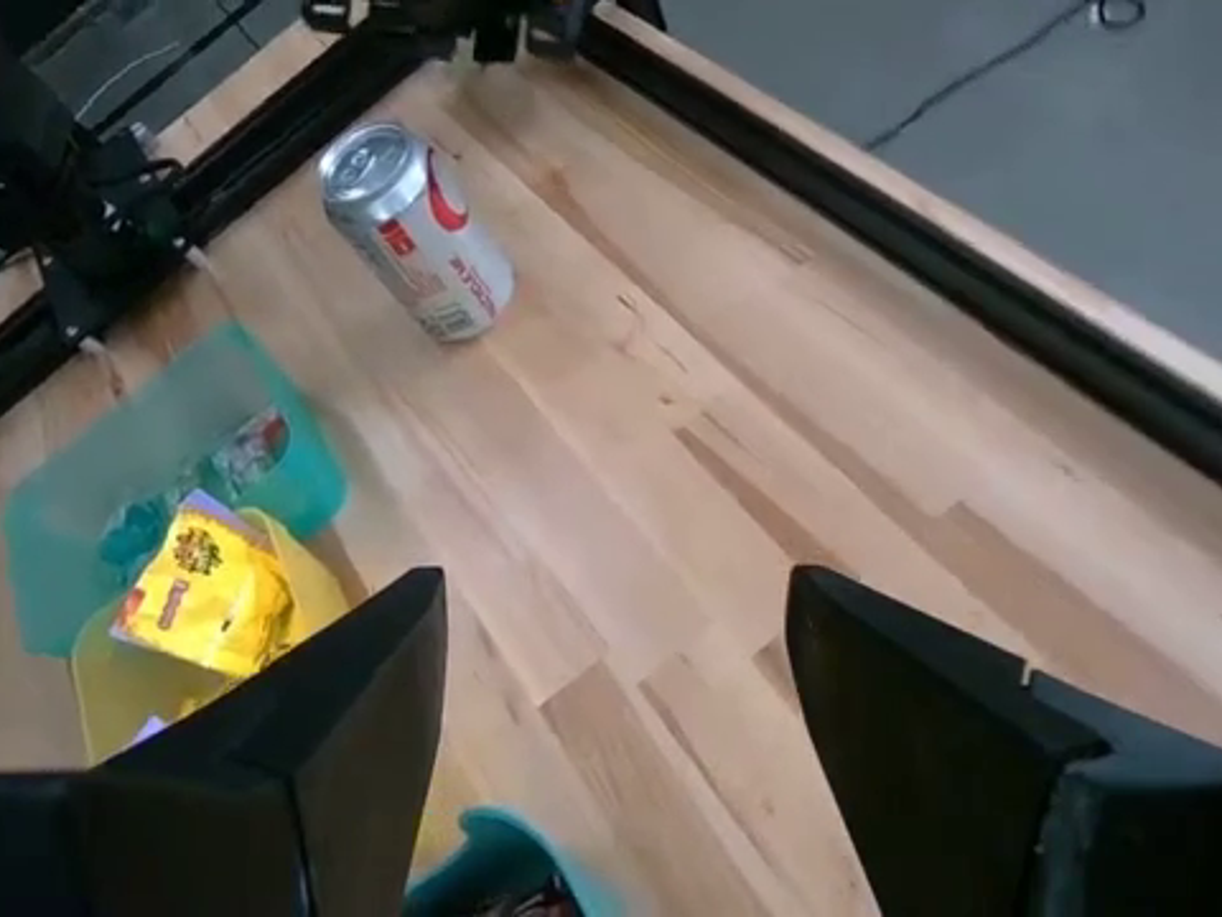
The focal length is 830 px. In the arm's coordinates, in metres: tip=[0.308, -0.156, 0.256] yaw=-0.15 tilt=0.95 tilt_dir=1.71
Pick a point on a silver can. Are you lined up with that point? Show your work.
Silver can: pixel (390, 189)
Spot straight below the gripper: (831, 825)
Offset right in the picture ≈ -0.150 m
Offset up in the picture ≈ 0.282 m
Picture right, in the arm's axes = (cos(yaw), sin(yaw)) = (cos(-0.15), sin(-0.15)) = (0.989, -0.149)
Picture up, in the arm's axes = (-sin(yaw), cos(yaw)) = (0.149, 0.989)
Move = offset right × picture right + offset up × picture up = -0.150 × (0.989, -0.149) + 0.282 × (0.149, 0.989) = (-0.106, 0.301) m
Goal = tip + move = (0.308, -0.156) + (-0.106, 0.301) = (0.202, 0.145) m
Distance to move = √((-0.106)² + 0.301²) = 0.319 m
Lined up (within 0.02 m)? 0.319 ≥ 0.02, so no
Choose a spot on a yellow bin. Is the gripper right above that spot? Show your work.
Yellow bin: pixel (136, 683)
Spot straight below the gripper: (831, 825)
Offset right in the picture ≈ -0.333 m
Offset up in the picture ≈ 0.078 m
Picture right, in the arm's axes = (cos(yaw), sin(yaw)) = (cos(-0.15), sin(-0.15)) = (0.989, -0.149)
Picture up, in the arm's axes = (-sin(yaw), cos(yaw)) = (0.149, 0.989)
Move = offset right × picture right + offset up × picture up = -0.333 × (0.989, -0.149) + 0.078 × (0.149, 0.989) = (-0.318, 0.127) m
Goal = tip + move = (0.308, -0.156) + (-0.318, 0.127) = (-0.010, -0.029) m
Distance to move = √((-0.318)² + 0.127²) = 0.342 m
Lined up (within 0.02 m)? 0.342 ≥ 0.02, so no
